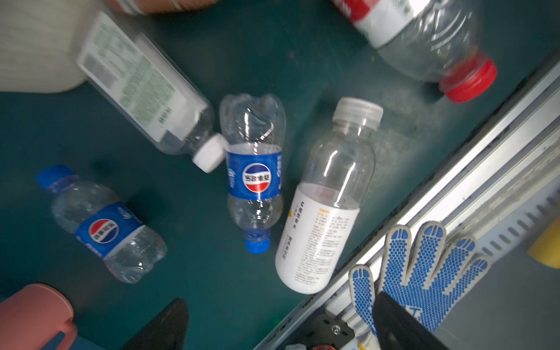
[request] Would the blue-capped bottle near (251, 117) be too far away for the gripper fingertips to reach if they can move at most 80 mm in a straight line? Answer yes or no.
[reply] Yes
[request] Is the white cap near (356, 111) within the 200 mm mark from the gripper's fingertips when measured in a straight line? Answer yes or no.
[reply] Yes
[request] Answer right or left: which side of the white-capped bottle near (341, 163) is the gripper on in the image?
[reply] Left
